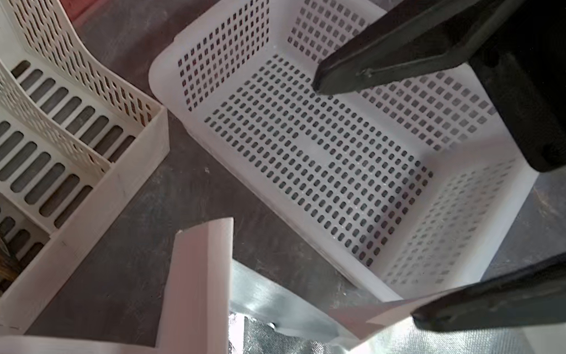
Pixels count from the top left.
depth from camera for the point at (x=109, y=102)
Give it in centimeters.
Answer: Approximately 42.9 cm.
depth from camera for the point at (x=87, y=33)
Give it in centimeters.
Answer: Approximately 48.6 cm.
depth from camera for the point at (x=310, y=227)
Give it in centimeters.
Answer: Approximately 34.2 cm.
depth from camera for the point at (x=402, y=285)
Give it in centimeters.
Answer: Approximately 40.1 cm.
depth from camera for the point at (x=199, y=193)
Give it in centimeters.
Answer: Approximately 43.5 cm.
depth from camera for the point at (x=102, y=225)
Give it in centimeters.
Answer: Approximately 37.0 cm.
